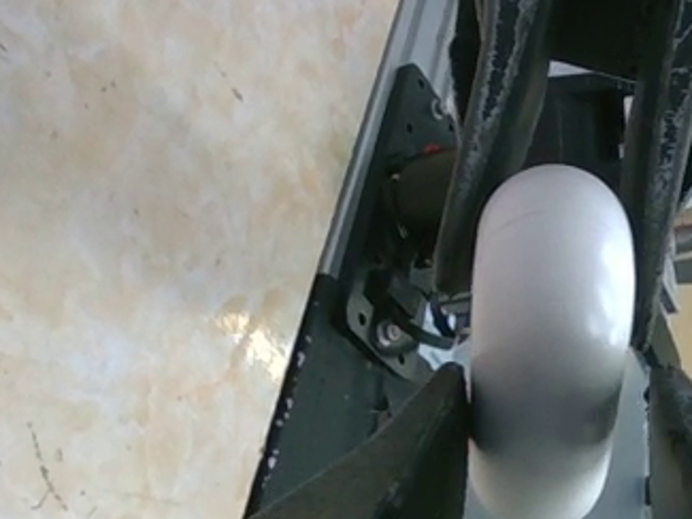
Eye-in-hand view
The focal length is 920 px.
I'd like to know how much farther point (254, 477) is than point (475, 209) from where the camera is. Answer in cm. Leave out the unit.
27.1
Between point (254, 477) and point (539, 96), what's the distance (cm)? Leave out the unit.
30.2
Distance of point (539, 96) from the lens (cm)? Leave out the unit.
14.9
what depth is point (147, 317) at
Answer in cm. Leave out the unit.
38.3
